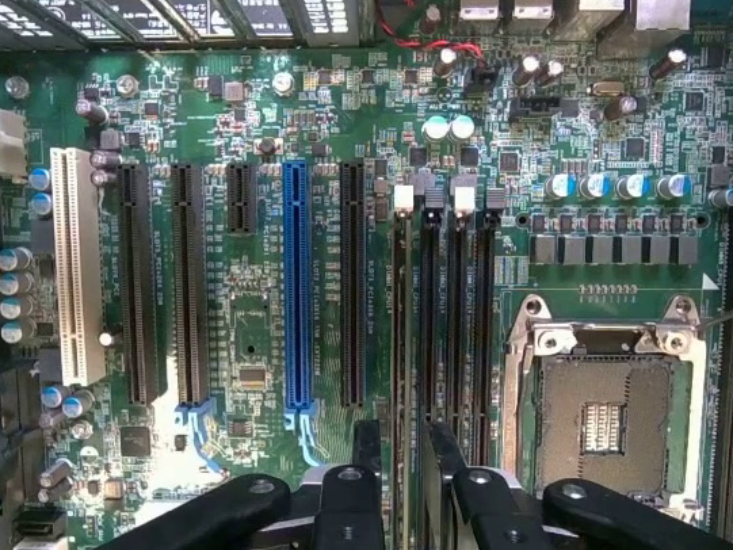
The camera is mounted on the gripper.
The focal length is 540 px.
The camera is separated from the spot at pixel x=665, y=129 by 0.196 m.
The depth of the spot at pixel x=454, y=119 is 0.191 m.
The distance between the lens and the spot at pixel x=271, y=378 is 0.203 m.
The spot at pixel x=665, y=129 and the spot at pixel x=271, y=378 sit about 0.173 m from each other.
